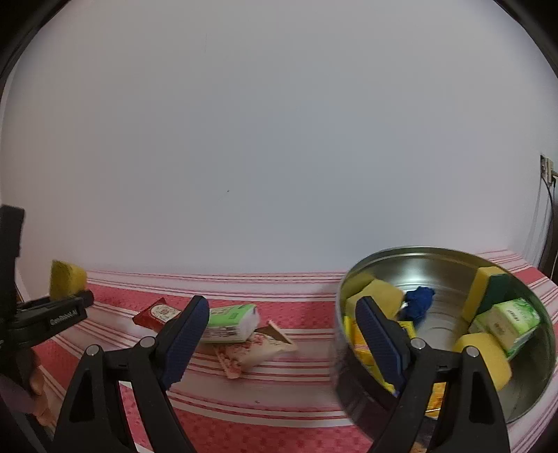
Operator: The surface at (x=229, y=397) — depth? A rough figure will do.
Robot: 16 centimetres
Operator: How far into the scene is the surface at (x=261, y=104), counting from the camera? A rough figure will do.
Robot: 28 centimetres
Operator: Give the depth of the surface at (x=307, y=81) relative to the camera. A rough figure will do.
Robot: 26 centimetres
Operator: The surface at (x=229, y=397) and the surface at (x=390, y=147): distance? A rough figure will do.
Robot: 40 centimetres
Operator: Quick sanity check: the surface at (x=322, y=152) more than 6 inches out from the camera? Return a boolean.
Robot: true
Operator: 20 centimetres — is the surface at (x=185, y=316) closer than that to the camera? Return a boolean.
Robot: true
